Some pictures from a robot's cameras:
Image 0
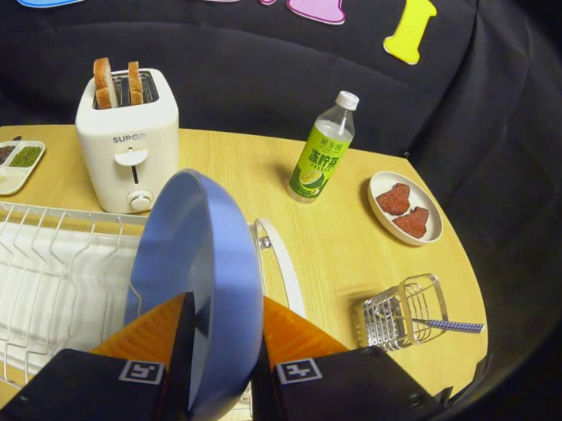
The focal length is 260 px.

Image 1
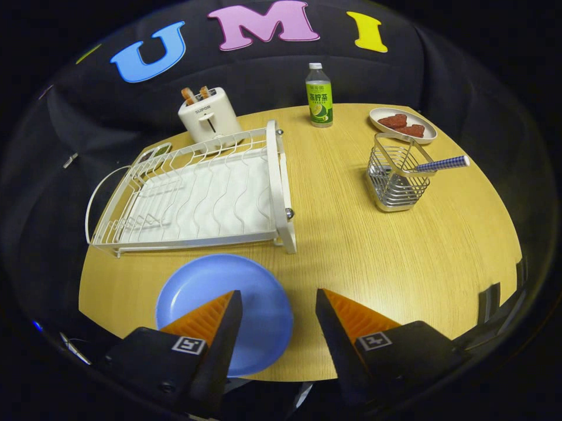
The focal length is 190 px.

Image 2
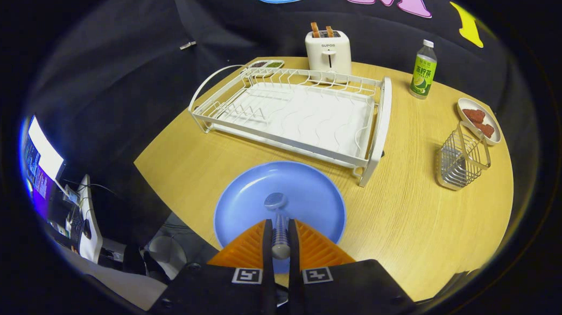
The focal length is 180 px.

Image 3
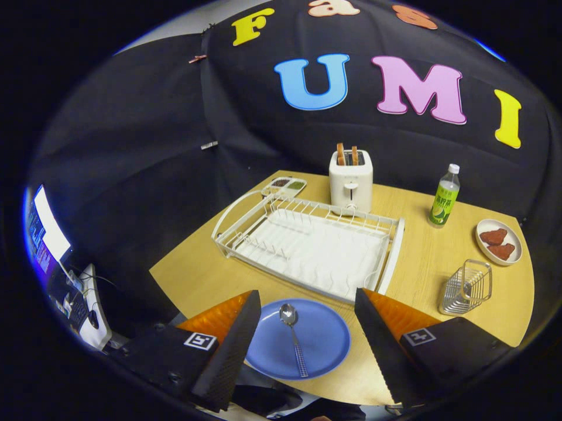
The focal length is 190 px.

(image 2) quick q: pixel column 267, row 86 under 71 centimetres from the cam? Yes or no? yes
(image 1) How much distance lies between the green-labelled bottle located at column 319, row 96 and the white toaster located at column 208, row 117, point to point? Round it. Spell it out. twenty-five centimetres
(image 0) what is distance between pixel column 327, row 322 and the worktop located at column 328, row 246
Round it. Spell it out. thirteen centimetres
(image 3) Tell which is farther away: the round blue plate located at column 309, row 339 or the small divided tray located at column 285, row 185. the small divided tray
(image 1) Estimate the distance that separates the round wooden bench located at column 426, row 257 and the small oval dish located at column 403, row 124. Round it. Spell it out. forty-one centimetres
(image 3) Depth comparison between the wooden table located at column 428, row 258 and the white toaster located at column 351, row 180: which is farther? the white toaster
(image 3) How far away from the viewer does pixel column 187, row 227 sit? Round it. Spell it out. ninety-three centimetres
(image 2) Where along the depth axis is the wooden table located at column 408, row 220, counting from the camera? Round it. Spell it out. nineteen centimetres
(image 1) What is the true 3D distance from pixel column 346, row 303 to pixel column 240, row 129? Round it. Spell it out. forty-seven centimetres
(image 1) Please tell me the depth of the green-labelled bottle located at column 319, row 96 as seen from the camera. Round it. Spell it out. thirty-six centimetres
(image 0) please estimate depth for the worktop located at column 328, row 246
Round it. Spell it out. thirty-eight centimetres
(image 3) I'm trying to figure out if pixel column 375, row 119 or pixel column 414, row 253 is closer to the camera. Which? pixel column 414, row 253
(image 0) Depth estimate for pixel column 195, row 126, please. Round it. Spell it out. fifty-four centimetres
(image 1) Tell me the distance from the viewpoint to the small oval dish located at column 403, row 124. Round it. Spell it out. thirty-nine centimetres
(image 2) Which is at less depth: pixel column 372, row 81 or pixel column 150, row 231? pixel column 372, row 81
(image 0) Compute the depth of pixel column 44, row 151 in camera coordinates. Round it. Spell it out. thirty-one centimetres
